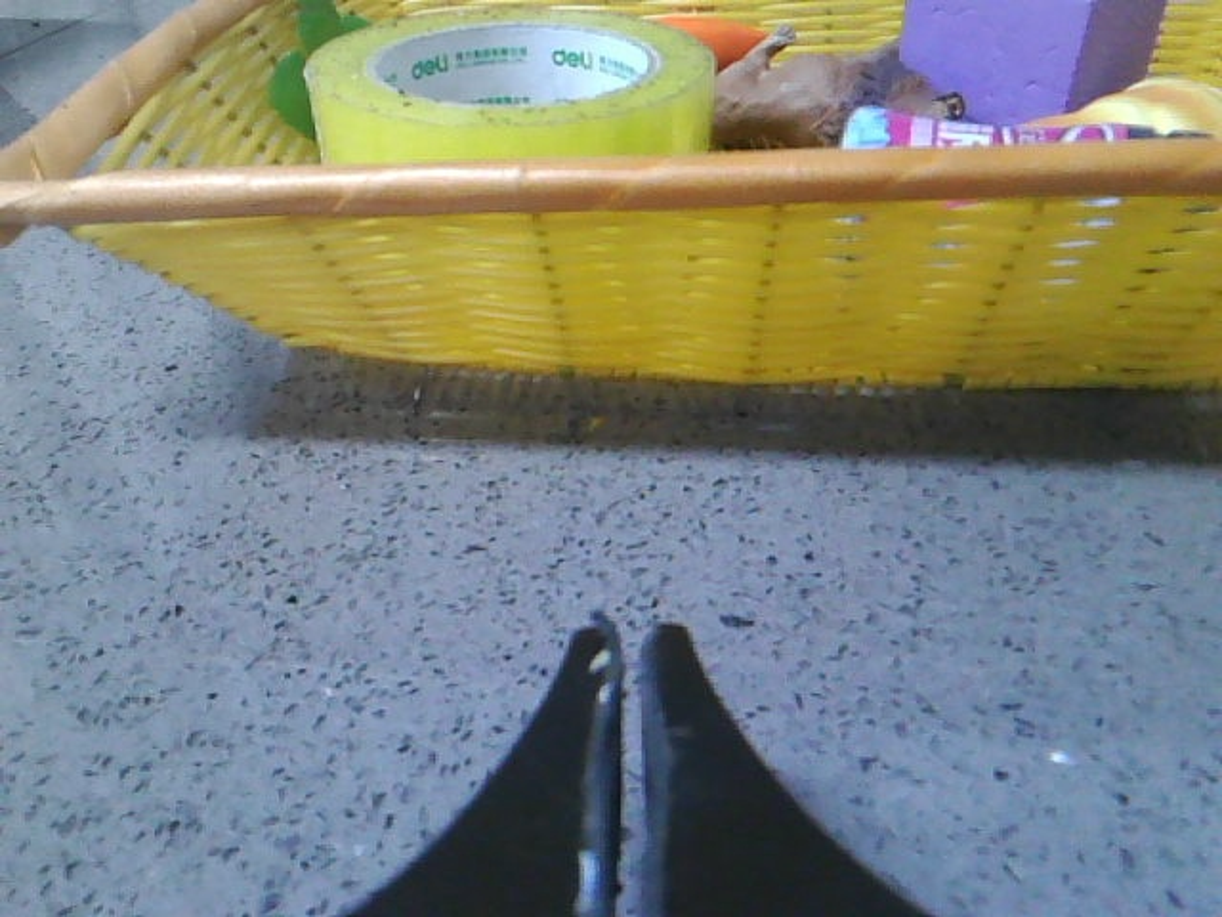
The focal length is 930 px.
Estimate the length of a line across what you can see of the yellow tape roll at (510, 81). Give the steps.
Physical span ≈ 10.5 cm
Opposite edges: (310, 90), (713, 76)
Span in pixels = √((713 - 310)² + (90 - 76)²) = 403 px
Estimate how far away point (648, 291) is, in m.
0.192
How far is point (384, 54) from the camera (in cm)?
26.8
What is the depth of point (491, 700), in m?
0.163
